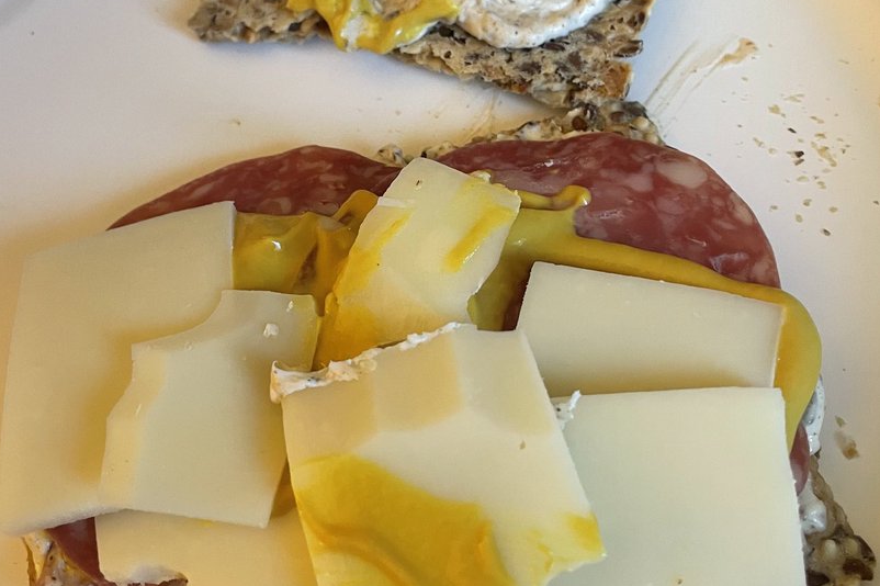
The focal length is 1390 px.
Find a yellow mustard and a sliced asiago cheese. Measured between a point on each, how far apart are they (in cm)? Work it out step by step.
Yellow mustard: pixel (641, 263), depth ≈ 23.8 cm
Sliced asiago cheese: pixel (94, 349), depth ≈ 24.2 cm
Offset in the image plane ≈ 9.5 cm
Depth offset = 24.2 - 23.8 = 0.4 cm
Total distance = sqrt(offset in the image plane^2 + depth offset^2) = sqrt(9.5^2 + 0.4^2) = 9.5 cm
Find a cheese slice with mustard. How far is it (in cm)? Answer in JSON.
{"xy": [430, 483], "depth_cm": 20.9}
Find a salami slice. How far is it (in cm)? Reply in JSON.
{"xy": [636, 198], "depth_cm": 24.9}
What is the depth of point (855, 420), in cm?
24.7
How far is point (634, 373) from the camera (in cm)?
22.4
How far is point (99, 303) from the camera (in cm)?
24.6
